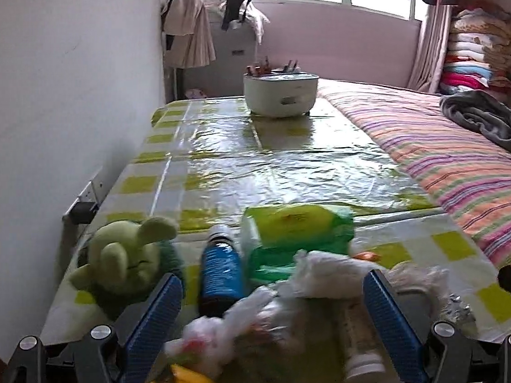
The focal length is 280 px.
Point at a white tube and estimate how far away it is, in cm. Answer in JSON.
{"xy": [359, 351], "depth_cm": 18.7}
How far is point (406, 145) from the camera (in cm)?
64.6
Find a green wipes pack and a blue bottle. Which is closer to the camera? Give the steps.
Green wipes pack: pixel (295, 230), depth: about 30.1 cm
Blue bottle: pixel (220, 276), depth: about 23.2 cm
Comparison: 23.2 < 30.1
Closer: blue bottle
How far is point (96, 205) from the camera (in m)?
0.577
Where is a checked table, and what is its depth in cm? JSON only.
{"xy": [273, 159], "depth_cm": 52.9}
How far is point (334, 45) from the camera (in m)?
2.347
